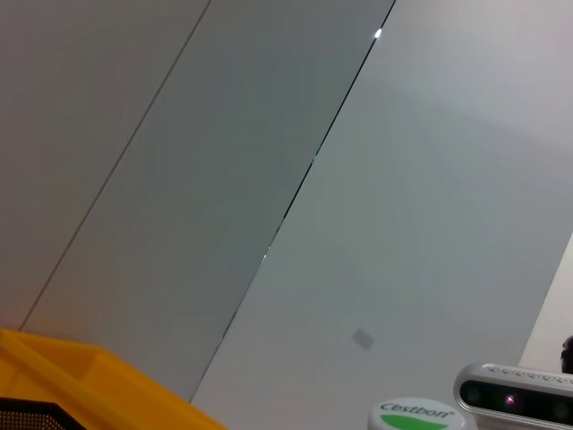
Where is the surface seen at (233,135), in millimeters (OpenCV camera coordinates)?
(-58, -101, 670)

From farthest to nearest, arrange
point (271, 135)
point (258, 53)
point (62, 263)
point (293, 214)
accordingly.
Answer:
point (293, 214)
point (271, 135)
point (258, 53)
point (62, 263)

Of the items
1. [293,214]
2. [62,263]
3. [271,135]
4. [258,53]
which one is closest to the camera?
[62,263]

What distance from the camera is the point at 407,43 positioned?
3.066ft

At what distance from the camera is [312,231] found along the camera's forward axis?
87.4cm

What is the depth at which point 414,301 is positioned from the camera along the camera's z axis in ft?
2.641

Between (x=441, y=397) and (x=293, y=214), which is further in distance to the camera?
(x=293, y=214)

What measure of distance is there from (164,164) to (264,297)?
13.89 inches

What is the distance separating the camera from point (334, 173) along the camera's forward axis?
2.936 ft

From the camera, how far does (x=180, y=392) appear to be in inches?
31.63

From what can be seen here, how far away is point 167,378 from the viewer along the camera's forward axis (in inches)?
29.74

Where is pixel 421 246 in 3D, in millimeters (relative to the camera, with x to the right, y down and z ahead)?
(212, 44, 827)

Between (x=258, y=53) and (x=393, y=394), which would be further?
(x=393, y=394)

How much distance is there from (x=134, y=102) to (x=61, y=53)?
0.302ft

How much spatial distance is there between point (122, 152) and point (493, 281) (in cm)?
55.3

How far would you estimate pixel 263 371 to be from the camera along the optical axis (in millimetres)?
828

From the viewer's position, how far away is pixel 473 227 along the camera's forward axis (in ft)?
2.683

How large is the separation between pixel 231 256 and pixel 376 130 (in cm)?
32.6

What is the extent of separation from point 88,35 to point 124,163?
12.6cm

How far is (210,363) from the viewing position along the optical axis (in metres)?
0.851

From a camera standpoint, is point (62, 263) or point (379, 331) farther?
point (379, 331)

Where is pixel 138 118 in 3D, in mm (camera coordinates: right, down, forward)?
(-134, -93, 518)

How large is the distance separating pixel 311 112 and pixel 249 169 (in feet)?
0.545
